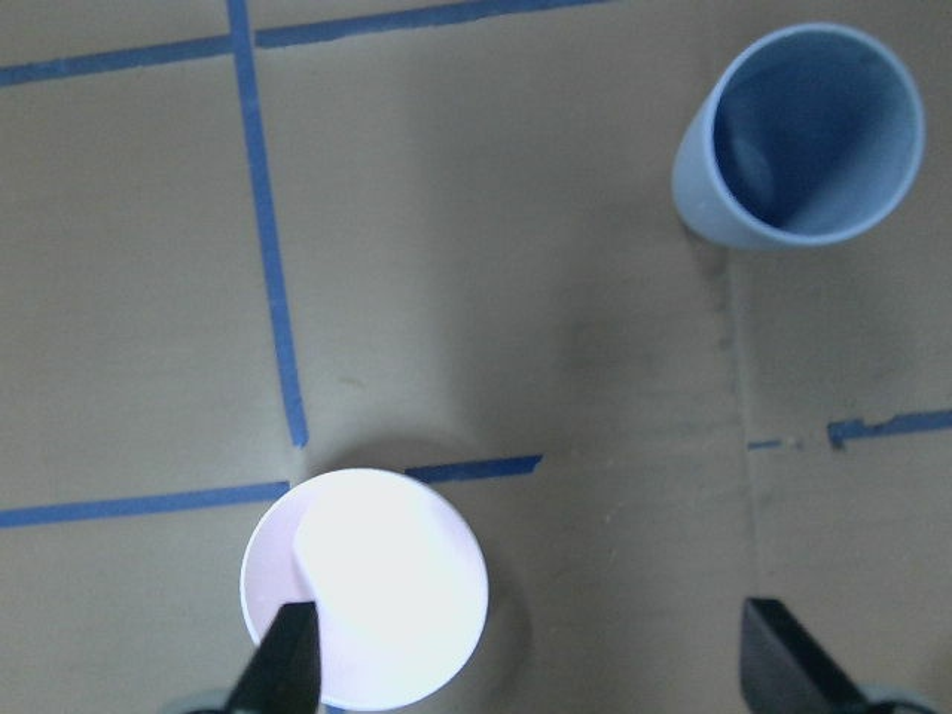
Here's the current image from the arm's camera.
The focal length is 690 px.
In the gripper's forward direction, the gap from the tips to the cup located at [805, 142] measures 16.6 centimeters.
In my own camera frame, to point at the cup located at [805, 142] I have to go up.
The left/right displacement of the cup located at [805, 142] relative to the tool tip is 13.5 centimeters to the right.
